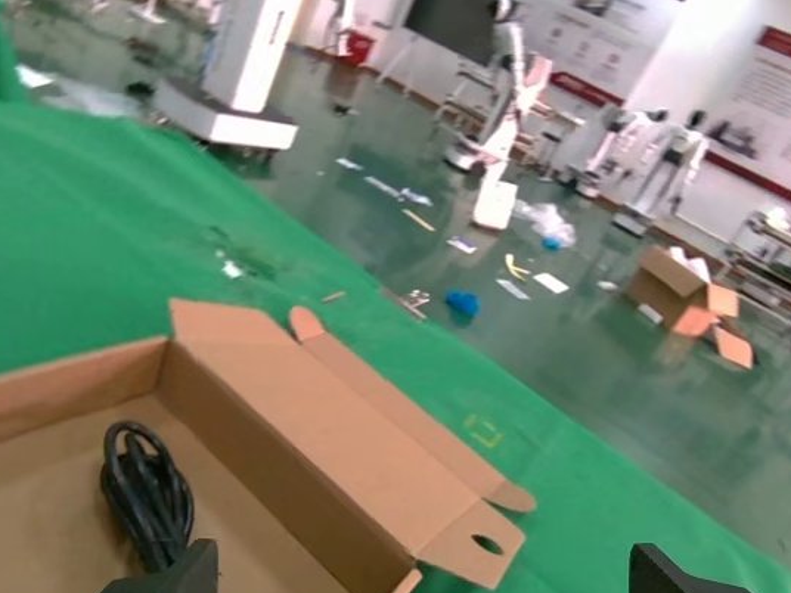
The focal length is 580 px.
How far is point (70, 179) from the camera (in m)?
0.667
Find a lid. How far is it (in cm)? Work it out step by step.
Position in the image: (431, 512)
Edge pixels: (179, 301), (502, 573)
Size in pixels = √((502 − 179)² + (573 − 301)²) = 422 px
Real size ≈ 32.1 cm
Depth = focal length × real size ÷ size in pixels = 580 × 32.1 ÷ 422 = 44.1 cm
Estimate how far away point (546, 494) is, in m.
0.547
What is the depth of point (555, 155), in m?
6.572
